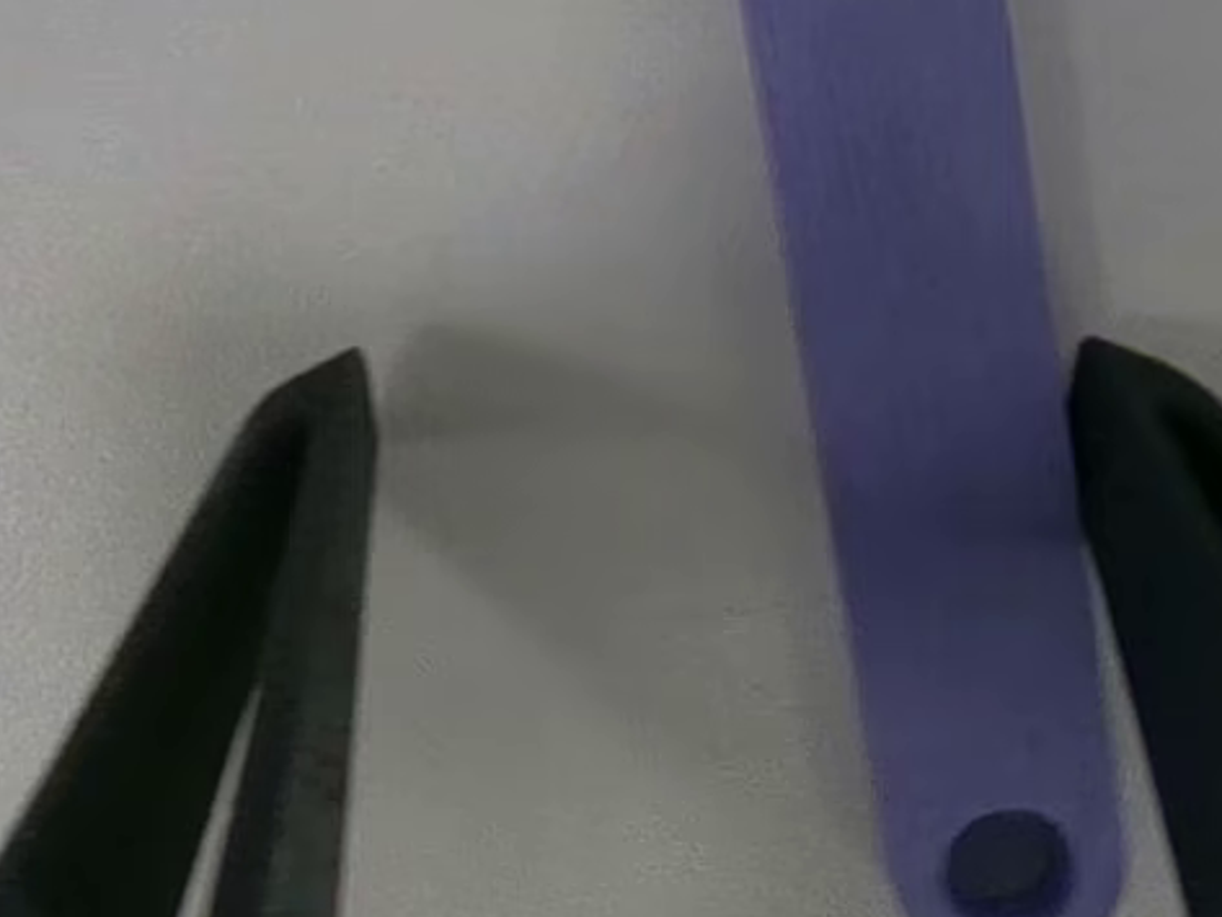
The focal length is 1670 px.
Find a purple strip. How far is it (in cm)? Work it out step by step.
Position in the image: (879, 47)
Edges: (809, 392), (1057, 354)
Size in pixels = sqrt((1057 - 809)^2 + (392 - 354)^2) = 251 px
Real size ≈ 1.7 cm
Distance = focal length * real size / size in pixels = 1670 * 1.7 / 251 = 11.3 cm
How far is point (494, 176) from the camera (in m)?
0.126
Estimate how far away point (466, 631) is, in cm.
13.2
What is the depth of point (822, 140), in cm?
11.5
